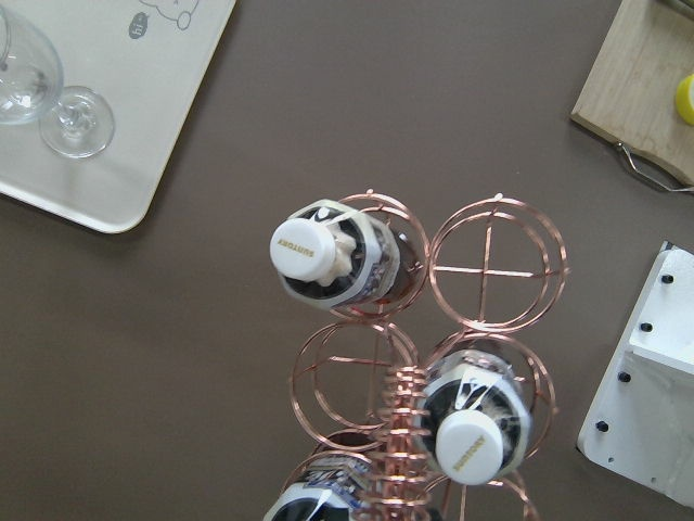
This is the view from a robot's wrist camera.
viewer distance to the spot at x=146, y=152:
501 millimeters
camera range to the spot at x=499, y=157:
551 millimeters
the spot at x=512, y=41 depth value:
552 millimeters
